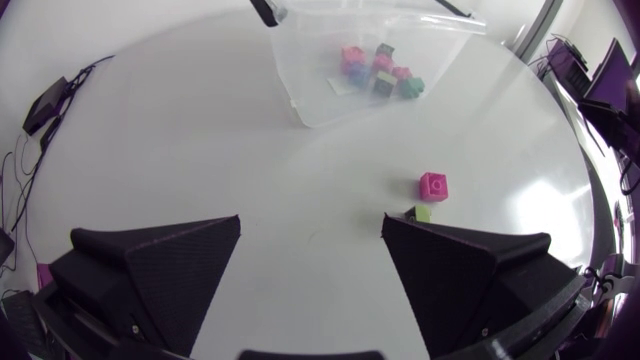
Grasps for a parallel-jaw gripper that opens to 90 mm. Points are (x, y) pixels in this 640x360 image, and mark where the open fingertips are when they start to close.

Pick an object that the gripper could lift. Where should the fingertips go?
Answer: [[407, 175], [451, 203]]

